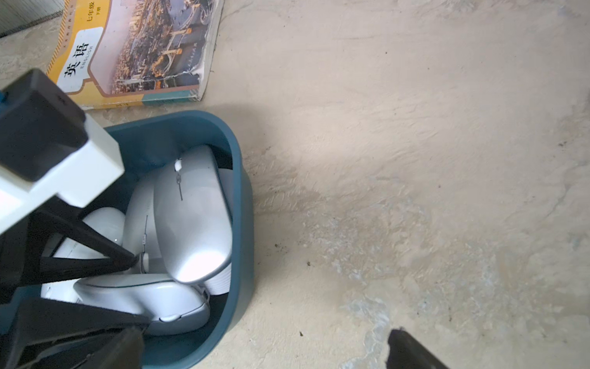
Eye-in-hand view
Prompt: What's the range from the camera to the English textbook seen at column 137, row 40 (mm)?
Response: 319 mm

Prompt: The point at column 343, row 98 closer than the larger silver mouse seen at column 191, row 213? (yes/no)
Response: no

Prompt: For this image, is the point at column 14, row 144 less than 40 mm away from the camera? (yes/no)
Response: no

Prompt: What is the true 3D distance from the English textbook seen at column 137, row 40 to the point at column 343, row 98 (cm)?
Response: 27.1 cm

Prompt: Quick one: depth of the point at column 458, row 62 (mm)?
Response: 248 mm

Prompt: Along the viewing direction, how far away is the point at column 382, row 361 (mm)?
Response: 179 mm

